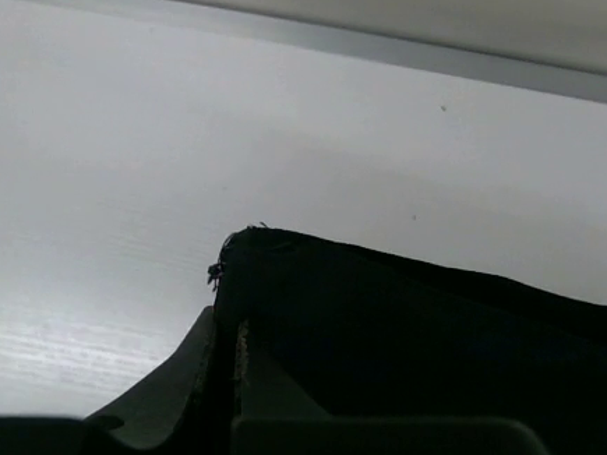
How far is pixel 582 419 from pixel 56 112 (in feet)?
1.215

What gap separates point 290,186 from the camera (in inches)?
14.15

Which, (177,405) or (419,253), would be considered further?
(419,253)

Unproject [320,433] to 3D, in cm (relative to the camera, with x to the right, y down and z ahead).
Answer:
(0.1, 1.3, 3.3)

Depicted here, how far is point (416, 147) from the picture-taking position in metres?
0.375

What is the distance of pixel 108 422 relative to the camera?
7.1cm

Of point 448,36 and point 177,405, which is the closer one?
point 177,405

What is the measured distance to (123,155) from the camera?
13.82 inches

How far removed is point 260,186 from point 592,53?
24.0cm

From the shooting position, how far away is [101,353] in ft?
1.062

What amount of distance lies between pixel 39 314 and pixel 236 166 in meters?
0.155

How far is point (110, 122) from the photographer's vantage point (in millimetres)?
355

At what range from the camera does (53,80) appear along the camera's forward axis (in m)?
0.356

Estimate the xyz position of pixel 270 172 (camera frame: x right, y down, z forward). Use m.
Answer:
(-0.022, -0.036, 0.360)

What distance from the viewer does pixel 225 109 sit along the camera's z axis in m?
0.365

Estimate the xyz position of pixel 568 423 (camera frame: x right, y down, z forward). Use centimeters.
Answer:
(14.8, 11.0, 31.4)

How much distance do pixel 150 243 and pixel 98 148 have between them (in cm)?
7.2

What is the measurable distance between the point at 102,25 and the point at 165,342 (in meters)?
0.219

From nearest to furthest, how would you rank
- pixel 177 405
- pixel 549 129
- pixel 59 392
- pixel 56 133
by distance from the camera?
pixel 177 405 < pixel 59 392 < pixel 56 133 < pixel 549 129

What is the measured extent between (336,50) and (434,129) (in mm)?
85

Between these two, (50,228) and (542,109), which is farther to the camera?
(542,109)

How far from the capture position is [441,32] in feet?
1.269

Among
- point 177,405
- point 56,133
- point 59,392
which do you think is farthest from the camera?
point 56,133
